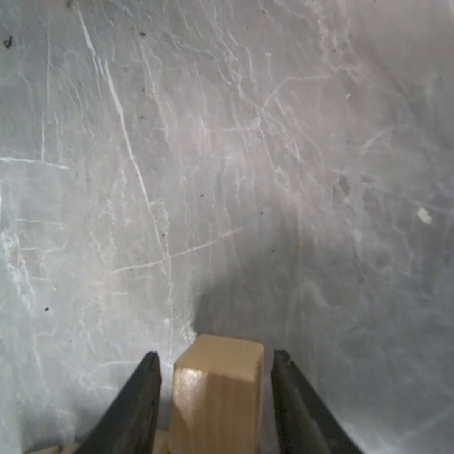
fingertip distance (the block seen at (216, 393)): 0.4 inches
